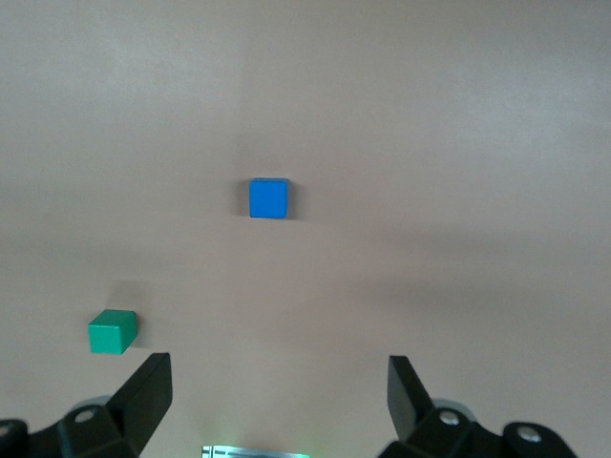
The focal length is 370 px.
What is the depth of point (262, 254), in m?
0.569
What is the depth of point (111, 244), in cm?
56.4
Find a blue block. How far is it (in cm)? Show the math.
Pixel: (268, 193)
Opposite edges: (268, 178), (268, 218)
Span in pixels = 218 - 178 = 40 px
Real span: about 5.3 cm
Depth = focal length * real span / span in pixels = 370 * 5.3 / 40 = 49.0 cm
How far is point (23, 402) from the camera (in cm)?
63.6
